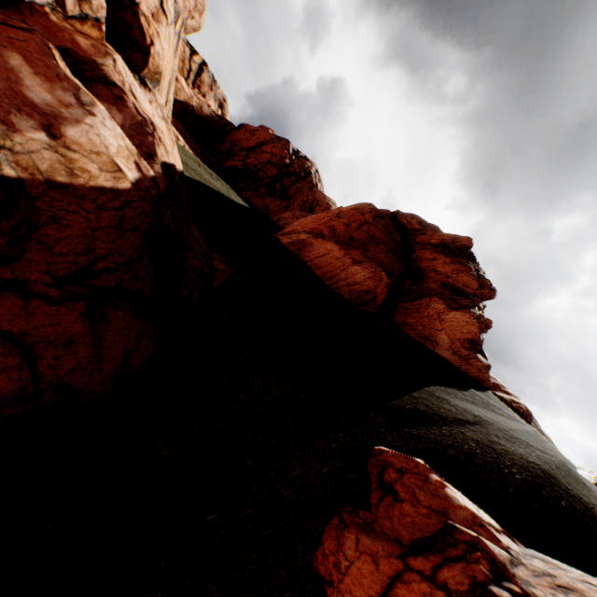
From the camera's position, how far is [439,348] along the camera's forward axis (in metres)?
13.3

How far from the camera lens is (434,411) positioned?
7.73m

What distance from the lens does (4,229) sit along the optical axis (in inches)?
183

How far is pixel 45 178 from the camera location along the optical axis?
5.07m

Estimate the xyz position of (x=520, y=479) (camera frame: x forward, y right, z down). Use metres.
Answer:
(5.73, 4.27, 3.49)

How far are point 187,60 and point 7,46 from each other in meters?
57.9

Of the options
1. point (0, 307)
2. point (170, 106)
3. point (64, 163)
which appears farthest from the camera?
point (170, 106)

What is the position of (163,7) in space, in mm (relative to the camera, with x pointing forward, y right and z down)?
(12664, -5719, -12328)

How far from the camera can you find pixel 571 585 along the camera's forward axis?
3.69 metres

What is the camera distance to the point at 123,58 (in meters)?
11.5

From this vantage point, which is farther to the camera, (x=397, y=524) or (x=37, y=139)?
(x=37, y=139)

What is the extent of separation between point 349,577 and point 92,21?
14591mm

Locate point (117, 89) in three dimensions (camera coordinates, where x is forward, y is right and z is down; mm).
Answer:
(7969, -4844, -5591)

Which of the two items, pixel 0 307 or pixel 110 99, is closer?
pixel 0 307

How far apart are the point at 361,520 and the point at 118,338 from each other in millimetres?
5458

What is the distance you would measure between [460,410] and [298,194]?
96.9ft

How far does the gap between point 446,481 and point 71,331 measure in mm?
6893

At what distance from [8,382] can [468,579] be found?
6.57 m

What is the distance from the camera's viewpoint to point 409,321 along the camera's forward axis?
47.9ft

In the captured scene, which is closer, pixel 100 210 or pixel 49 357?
pixel 49 357

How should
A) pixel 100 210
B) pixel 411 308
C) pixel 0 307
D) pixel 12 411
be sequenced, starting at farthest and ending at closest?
1. pixel 411 308
2. pixel 100 210
3. pixel 0 307
4. pixel 12 411

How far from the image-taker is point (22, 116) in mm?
4906

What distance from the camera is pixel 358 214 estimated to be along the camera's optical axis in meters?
17.1
